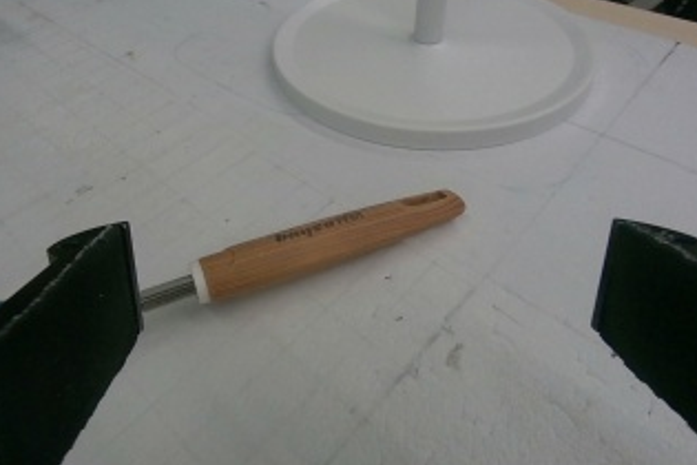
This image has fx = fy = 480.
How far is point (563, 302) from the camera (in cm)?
18.9
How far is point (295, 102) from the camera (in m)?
0.287
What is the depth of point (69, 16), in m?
0.399
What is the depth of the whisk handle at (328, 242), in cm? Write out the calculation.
Physical size ≈ 1.8 cm
Edge pixels: (322, 220), (335, 262)
Size in the image = √((335 - 322)² + (262 - 220)²) = 44 px
Depth = focal length · physical size / size in the image = 480 · 1.8 / 44 = 19.6 cm
